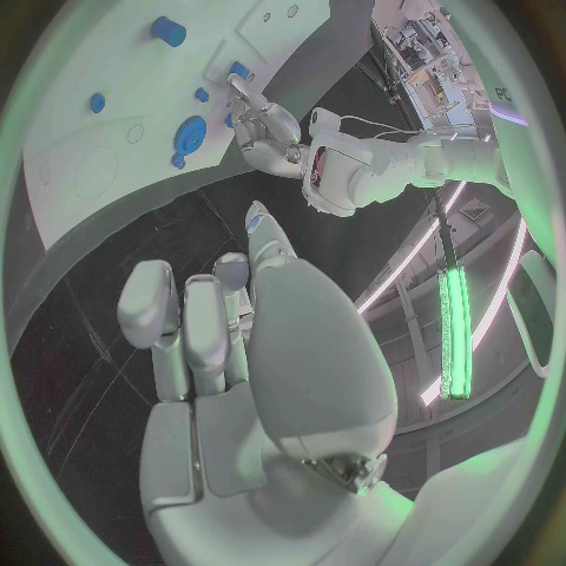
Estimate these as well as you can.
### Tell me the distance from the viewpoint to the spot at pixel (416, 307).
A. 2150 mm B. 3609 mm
A.

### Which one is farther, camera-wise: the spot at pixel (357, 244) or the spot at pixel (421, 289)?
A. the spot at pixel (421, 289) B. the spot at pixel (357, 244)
A.

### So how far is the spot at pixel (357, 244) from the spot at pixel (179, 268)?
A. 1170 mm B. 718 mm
A.

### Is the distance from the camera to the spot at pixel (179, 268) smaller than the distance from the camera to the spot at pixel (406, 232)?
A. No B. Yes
B.

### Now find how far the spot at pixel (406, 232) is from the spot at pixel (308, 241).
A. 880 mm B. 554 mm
A.

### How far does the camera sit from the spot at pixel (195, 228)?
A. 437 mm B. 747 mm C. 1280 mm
B.

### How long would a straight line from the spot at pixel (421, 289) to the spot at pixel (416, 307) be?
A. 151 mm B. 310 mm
B.

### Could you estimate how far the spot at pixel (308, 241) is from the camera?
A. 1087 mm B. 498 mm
A.

